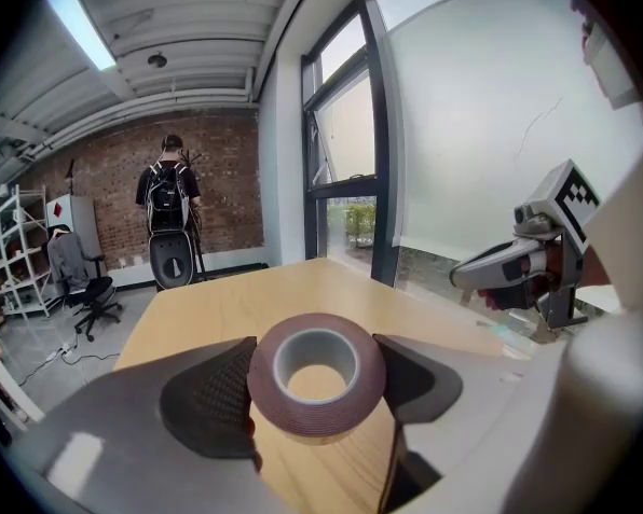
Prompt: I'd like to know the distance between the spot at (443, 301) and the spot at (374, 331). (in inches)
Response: About 26.4 inches.

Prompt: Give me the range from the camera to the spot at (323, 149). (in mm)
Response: Roughly 1378 millimeters.

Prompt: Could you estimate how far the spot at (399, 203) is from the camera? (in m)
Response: It's 0.741 meters away.

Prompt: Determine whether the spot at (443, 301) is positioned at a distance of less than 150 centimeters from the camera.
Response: yes

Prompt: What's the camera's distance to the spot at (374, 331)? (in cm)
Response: About 27.0 centimeters from the camera.

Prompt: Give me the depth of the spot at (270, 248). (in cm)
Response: About 211.0 centimeters.

